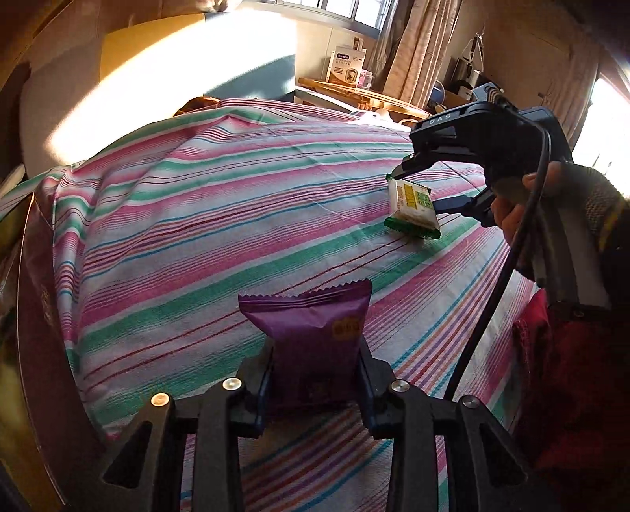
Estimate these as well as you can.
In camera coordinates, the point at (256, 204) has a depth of 8.1 in.
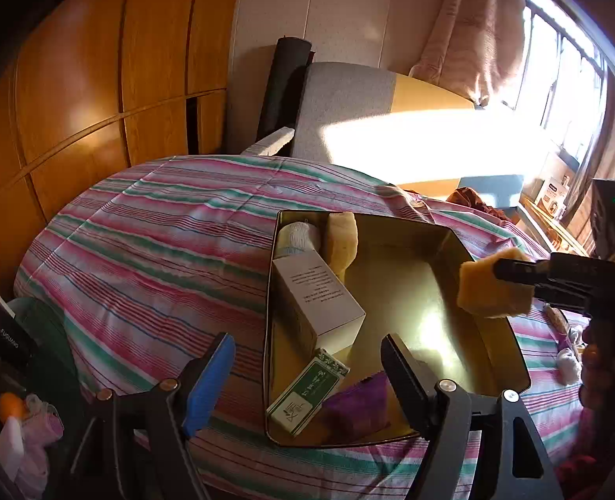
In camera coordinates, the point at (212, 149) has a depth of 45.1 in.
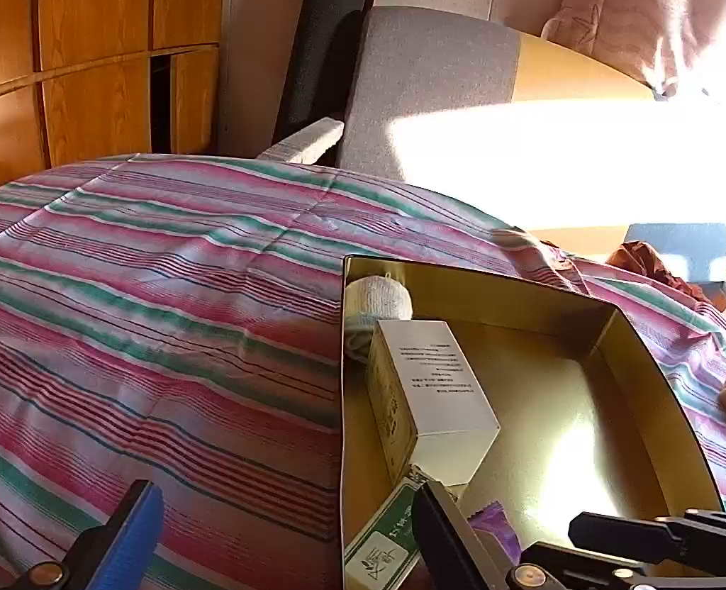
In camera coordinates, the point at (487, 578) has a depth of 2.7 in.
